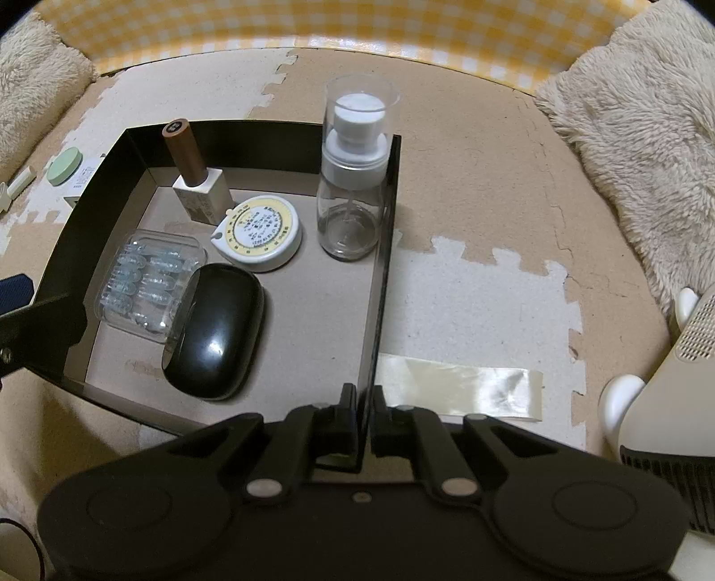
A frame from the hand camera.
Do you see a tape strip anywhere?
yes
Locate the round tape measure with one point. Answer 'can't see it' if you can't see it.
(262, 233)
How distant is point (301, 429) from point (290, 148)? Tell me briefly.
roughly 7.1 in
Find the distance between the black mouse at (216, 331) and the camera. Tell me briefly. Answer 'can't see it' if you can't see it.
That's 6.5 in.
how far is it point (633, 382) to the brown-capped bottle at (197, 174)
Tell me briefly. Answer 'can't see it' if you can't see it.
Around 13.6 in, point to point.
